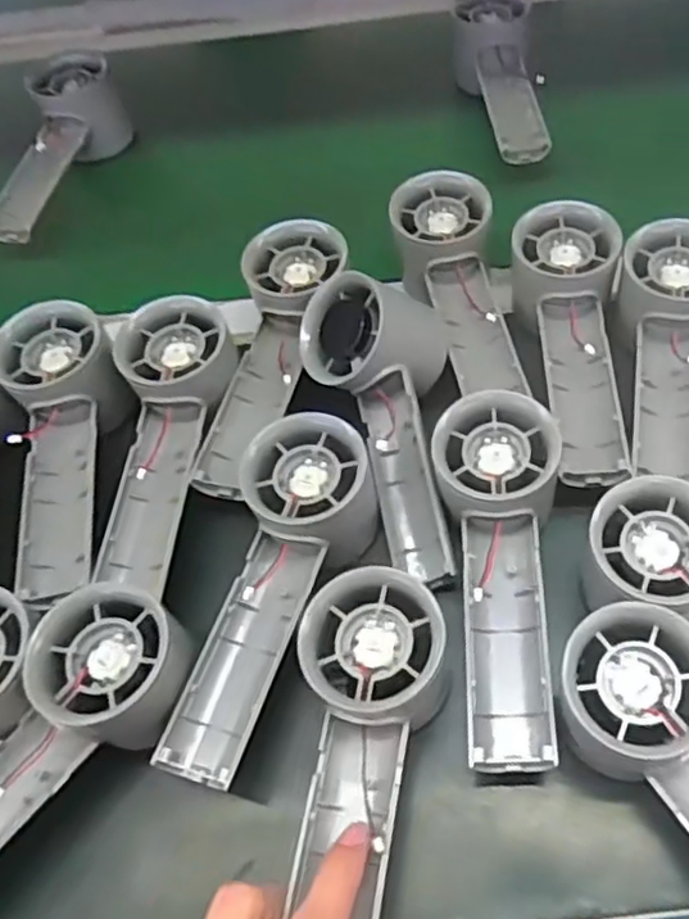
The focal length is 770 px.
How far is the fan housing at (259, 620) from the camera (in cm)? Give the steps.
Edges: (333, 414), (219, 789)
Real size ≈ 17.1 cm
Apparent size = √((333 - 219)² + (789 - 414)²) = 392 px
Depth = focal length × real size / apparent size = 770 × 17.1 / 392 = 33.6 cm
